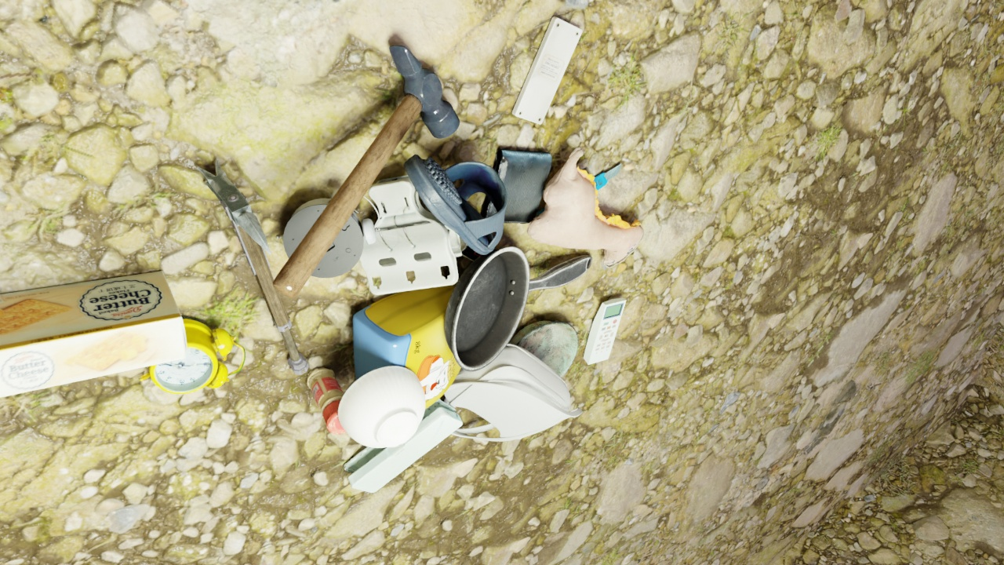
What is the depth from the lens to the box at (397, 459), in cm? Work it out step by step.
Opposite edges: (350, 484), (452, 407)
True span across the view ≈ 20.5 cm
Apparent span = √((452 − 350)² + (484 − 407)²) = 128 px
Focal length ≈ 720 px
Distance = focal length × true span / apparent span = 720 × 20.5 / 128 = 115.3 cm
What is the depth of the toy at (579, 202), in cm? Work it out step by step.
Opposite edges: (552, 177), (618, 263)
True span across the view ≈ 16.8 cm
Apparent span = √((618 − 552)² + (263 − 177)²) = 108 px
Distance = focal length × true span / apparent span = 720 × 16.8 / 108 = 112.0 cm
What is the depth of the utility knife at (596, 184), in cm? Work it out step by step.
Opposite edges: (538, 214), (621, 162)
True span across the view ≈ 15.3 cm
Apparent span = √((621 − 538)² + (214 − 162)²) = 98 px
Distance = focal length × true span / apparent span = 720 × 15.3 / 98 = 112.4 cm
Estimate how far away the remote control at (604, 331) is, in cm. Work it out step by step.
Opposite edges: (613, 298), (594, 363)
True span across the view ≈ 12.5 cm
Apparent span = √((613 − 594)² + (363 − 298)²) = 68 px
Distance = focal length × true span / apparent span = 720 × 12.5 / 68 = 132.4 cm
